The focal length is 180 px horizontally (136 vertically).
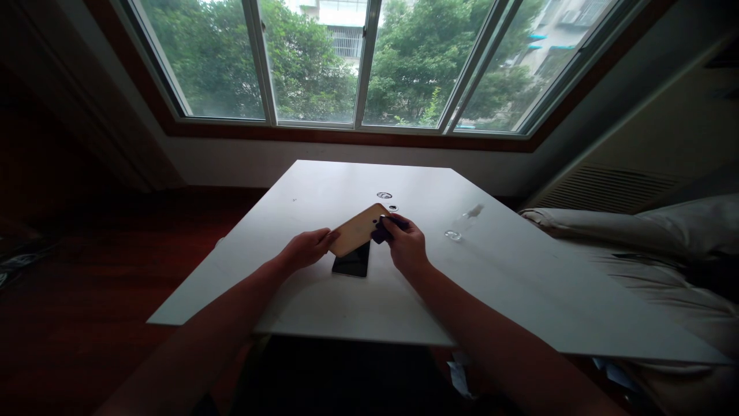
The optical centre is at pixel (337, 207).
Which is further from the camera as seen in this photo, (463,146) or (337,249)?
(463,146)

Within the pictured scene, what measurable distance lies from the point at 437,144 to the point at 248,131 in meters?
1.77

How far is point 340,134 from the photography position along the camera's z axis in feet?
5.18

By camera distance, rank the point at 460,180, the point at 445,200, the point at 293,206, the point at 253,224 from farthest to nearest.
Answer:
the point at 460,180, the point at 445,200, the point at 293,206, the point at 253,224

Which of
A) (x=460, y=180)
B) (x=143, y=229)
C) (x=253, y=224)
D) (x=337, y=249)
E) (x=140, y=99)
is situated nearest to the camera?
(x=337, y=249)

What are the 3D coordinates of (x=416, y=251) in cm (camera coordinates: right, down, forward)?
(14.5, 10.8, 33.0)

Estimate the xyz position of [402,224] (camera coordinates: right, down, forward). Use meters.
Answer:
(0.139, 0.048, 0.382)

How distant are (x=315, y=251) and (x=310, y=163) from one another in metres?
0.83

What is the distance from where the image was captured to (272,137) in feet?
5.20

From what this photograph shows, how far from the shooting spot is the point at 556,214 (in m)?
1.14

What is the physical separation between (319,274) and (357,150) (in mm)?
1621

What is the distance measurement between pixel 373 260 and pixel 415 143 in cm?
179.6

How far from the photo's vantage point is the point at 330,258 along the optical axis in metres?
0.41

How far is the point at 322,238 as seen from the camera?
362mm

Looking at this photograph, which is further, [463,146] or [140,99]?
[463,146]

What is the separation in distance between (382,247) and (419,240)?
0.12 meters

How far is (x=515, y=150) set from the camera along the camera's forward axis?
5.965ft

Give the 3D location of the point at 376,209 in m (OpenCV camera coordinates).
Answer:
(0.083, 0.006, 0.381)

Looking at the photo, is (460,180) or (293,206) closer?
(293,206)

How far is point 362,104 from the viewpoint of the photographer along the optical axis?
51.94 inches

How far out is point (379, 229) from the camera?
1.282 ft

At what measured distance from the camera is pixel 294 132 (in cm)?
158.5

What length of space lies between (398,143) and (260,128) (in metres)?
1.26
